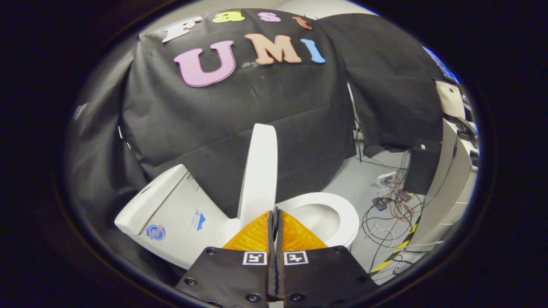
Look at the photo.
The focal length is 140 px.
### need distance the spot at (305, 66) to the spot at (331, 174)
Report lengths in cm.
92.0 centimeters

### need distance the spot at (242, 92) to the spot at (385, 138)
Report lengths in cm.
139.8 centimeters

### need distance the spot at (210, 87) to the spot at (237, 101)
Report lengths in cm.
16.2 centimeters

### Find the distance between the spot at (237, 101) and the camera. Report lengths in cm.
60.0 centimeters

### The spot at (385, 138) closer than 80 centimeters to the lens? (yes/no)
no

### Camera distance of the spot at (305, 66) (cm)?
68.9 centimeters

